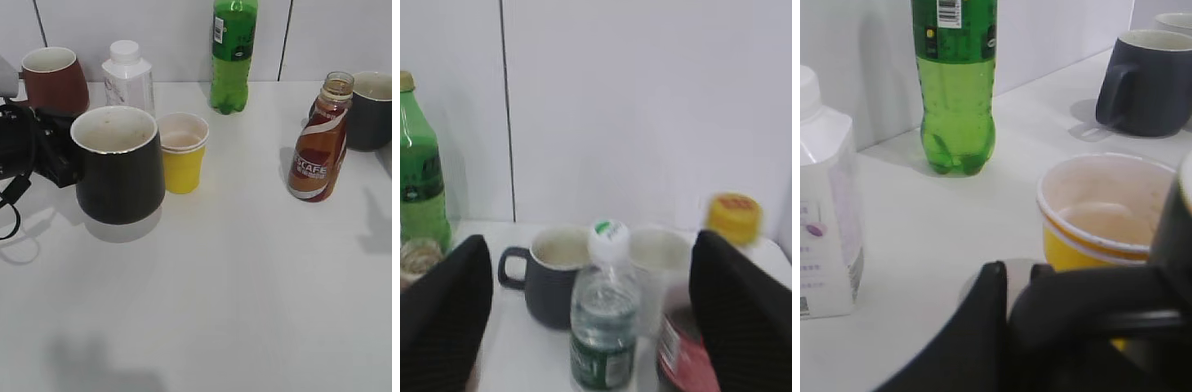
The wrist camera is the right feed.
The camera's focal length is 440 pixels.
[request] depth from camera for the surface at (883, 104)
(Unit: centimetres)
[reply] 39.0cm
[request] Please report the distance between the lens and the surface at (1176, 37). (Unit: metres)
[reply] 0.429m
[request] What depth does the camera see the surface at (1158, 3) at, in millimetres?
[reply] 703mm
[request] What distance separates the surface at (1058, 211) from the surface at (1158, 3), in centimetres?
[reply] 63.3cm
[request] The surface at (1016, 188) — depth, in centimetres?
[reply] 33.8cm
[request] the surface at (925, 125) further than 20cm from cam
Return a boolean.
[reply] true
